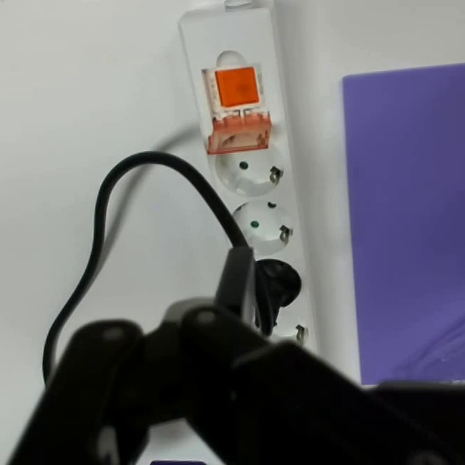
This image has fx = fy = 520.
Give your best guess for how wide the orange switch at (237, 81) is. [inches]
0.9 in
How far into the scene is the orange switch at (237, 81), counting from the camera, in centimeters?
29.0 cm
